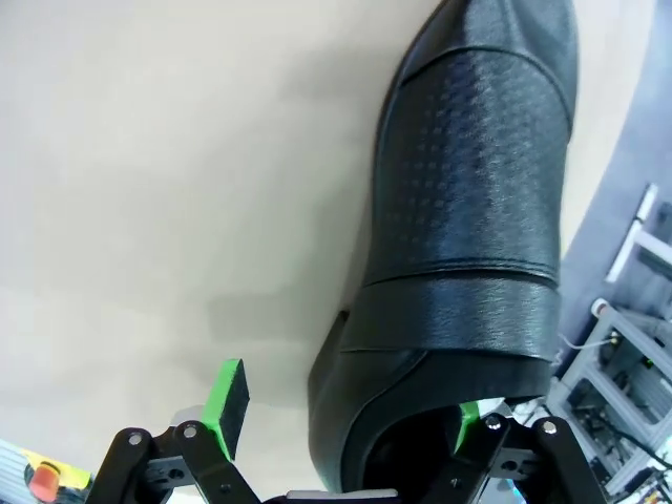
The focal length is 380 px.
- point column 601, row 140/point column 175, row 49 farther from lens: Point column 601, row 140.
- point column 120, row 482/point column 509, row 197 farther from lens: Point column 509, row 197.
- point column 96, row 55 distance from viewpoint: 4.8 inches.
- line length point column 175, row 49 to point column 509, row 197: 5.4 inches.
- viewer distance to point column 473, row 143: 4.5 inches.
